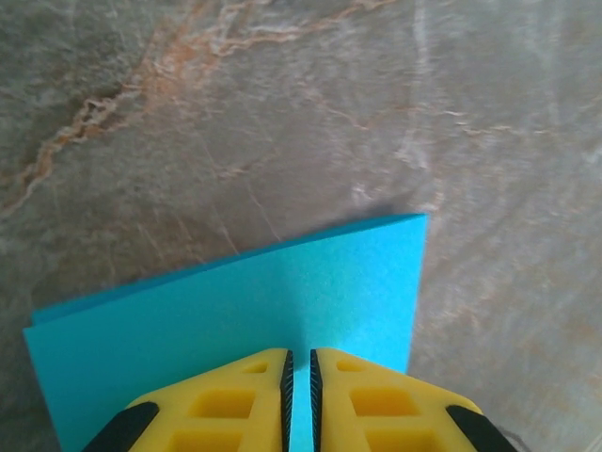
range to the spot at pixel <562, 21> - 12.7 centimeters
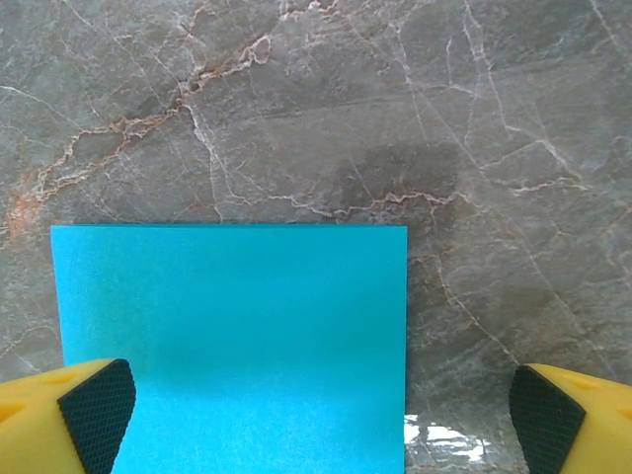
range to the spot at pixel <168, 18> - 9.9 centimeters
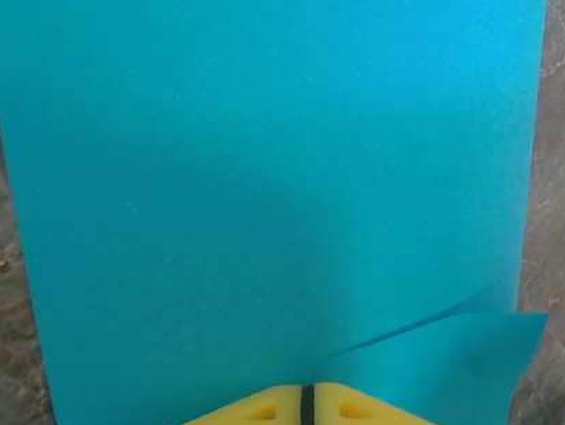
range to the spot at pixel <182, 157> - 7.4 centimeters
